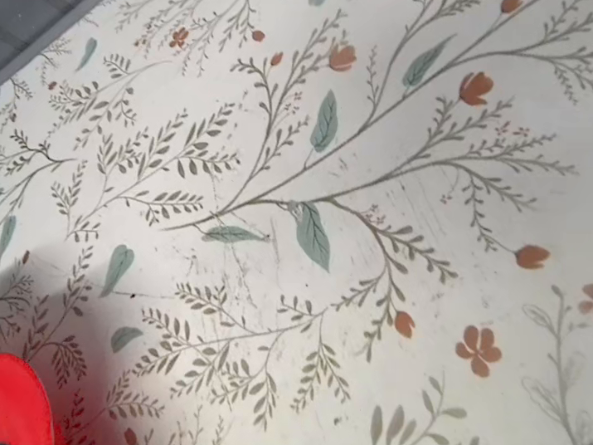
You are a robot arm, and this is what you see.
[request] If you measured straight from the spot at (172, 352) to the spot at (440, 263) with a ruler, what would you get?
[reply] About 5.7 in, straight-line.
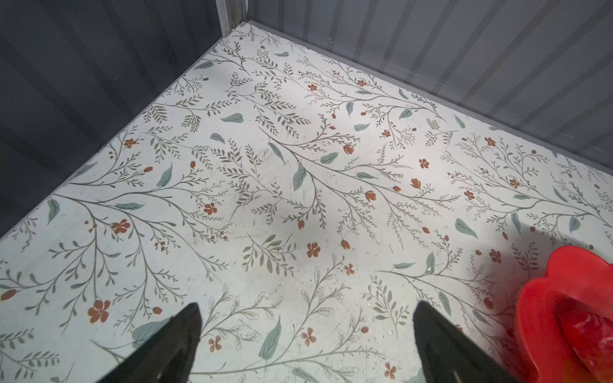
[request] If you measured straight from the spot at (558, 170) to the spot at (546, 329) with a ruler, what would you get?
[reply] About 10.3 in, straight-line.
